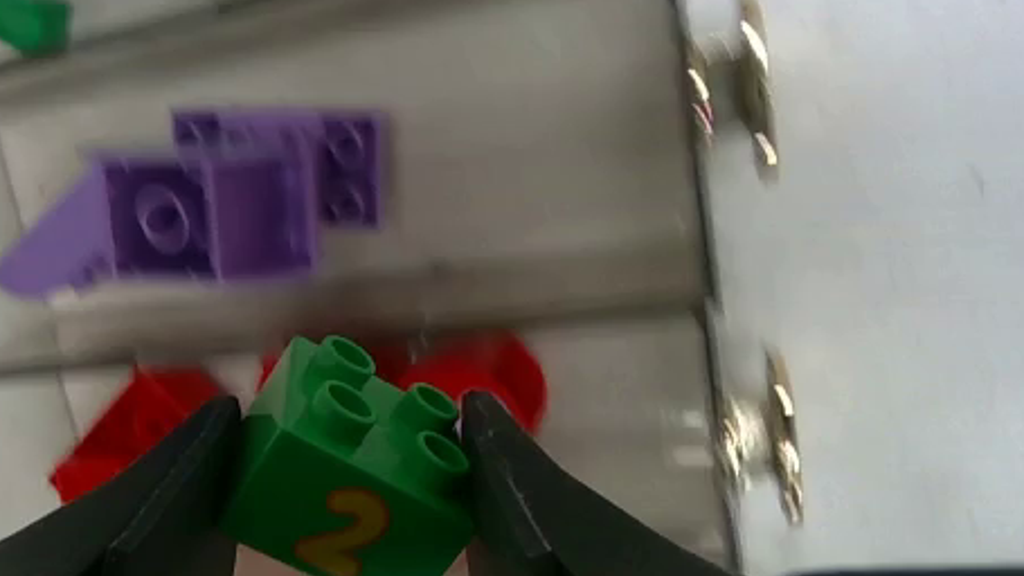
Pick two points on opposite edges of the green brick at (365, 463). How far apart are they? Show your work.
Real size ~ 3.2 cm
Endpoints: (311, 571), (401, 392)
Size in pixels = sqrt((401 - 311)**2 + (571 - 392)**2) = 200 px
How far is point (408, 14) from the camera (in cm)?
24.6
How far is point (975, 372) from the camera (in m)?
0.222
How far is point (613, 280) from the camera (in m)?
0.246
